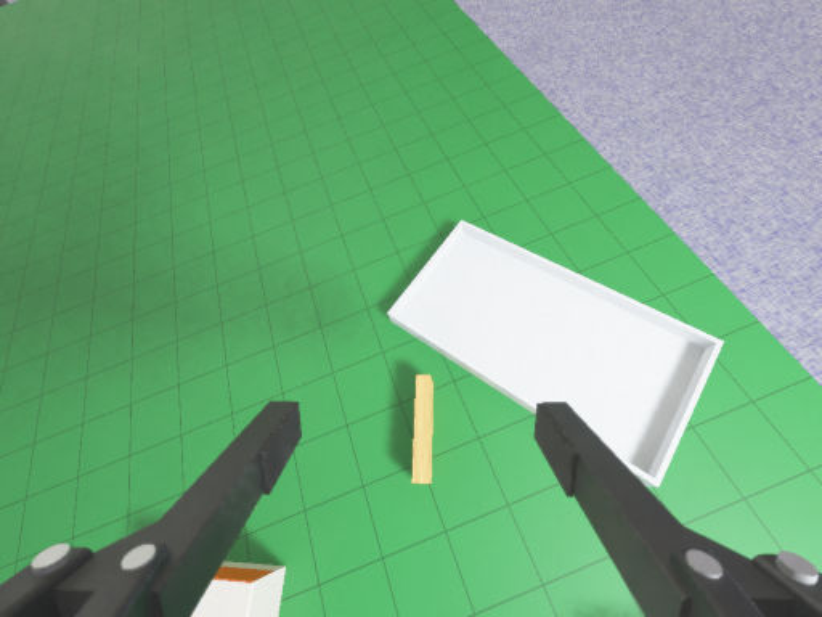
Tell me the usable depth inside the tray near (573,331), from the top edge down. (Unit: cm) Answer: 1.2
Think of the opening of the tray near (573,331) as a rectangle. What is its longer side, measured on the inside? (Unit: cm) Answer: 18.8
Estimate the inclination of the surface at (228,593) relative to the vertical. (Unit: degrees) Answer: 90
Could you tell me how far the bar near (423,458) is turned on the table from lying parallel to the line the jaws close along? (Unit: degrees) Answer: 88
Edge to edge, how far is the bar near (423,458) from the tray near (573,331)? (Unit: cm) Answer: 2.1
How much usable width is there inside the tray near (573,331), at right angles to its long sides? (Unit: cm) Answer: 9.5
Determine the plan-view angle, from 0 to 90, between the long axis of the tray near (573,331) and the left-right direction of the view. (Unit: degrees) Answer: 37
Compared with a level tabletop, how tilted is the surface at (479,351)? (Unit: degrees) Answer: 0
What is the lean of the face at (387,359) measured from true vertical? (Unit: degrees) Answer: 90
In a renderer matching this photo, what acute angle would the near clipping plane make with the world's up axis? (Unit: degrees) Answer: 63
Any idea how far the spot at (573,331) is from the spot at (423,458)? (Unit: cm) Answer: 13.6
